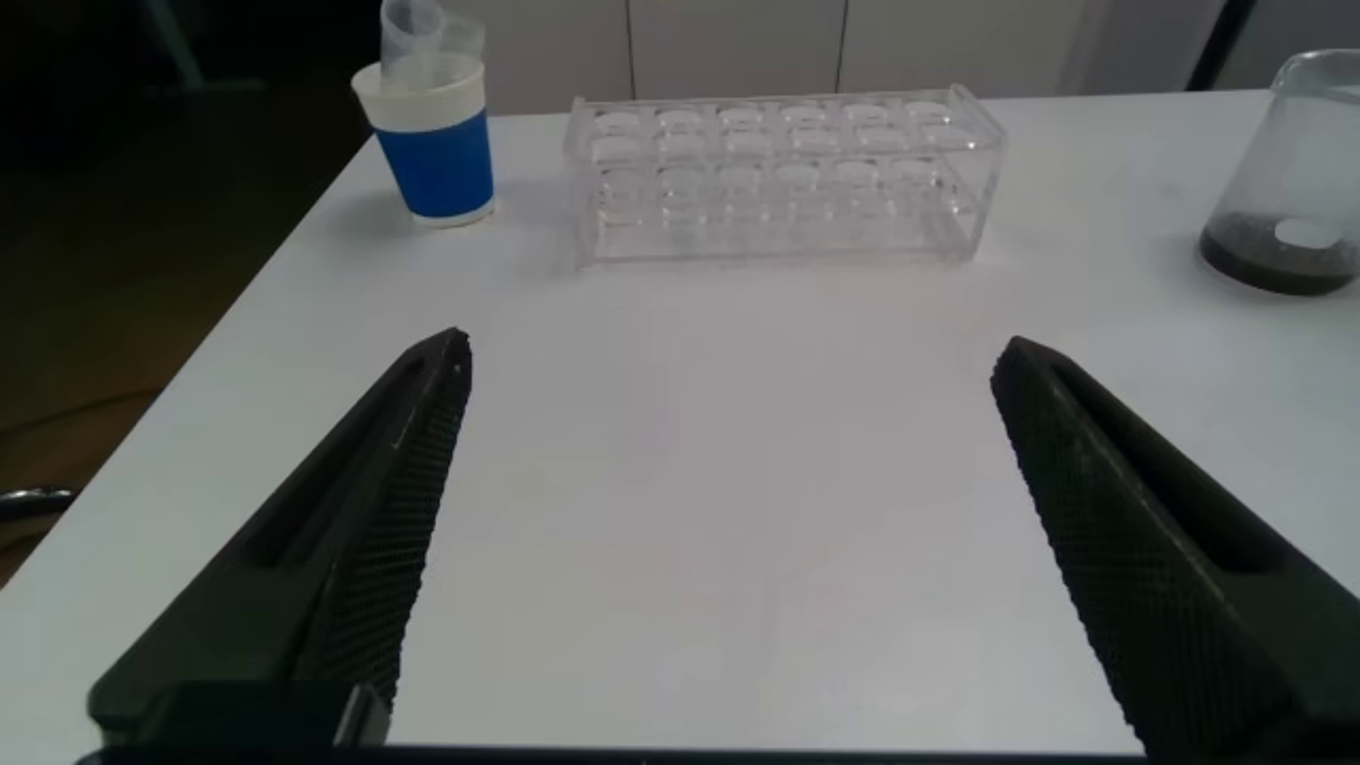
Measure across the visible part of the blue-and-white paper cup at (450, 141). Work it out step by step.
Real size ≈ 6.4 cm
Endpoints: (382, 147), (488, 138)
Size in pixels = sqrt((488 - 382)^2 + (147 - 138)^2) = 106 px
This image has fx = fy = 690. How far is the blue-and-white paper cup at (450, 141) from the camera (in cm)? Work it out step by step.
Depth = focal length * real size / size in pixels = 690 * 6.4 / 106 = 41.7 cm
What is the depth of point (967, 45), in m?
1.127
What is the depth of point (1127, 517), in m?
0.083
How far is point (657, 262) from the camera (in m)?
0.412
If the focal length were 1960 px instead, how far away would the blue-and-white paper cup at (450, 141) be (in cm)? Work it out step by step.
Depth = focal length * real size / size in pixels = 1960 * 6.4 / 106 = 118.3 cm
